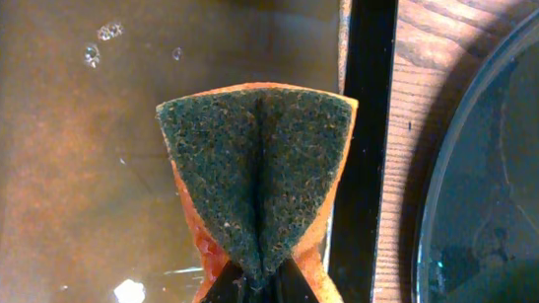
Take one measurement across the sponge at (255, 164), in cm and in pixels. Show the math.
True size ≈ 5.6 cm
Endpoints: (253, 288), (257, 83)
Size in the image = sqrt((257 - 253)^2 + (288 - 83)^2) = 205 px
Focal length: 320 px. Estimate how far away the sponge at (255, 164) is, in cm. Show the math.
Distance from the camera = focal length * true size / size in the image = 320 * 5.6 / 205 = 8.7 cm
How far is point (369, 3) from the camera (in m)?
0.16
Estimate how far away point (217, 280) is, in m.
0.07
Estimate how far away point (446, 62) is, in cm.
19.1
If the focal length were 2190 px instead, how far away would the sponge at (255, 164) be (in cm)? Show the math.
Distance from the camera = focal length * true size / size in the image = 2190 * 5.6 / 205 = 59.8 cm
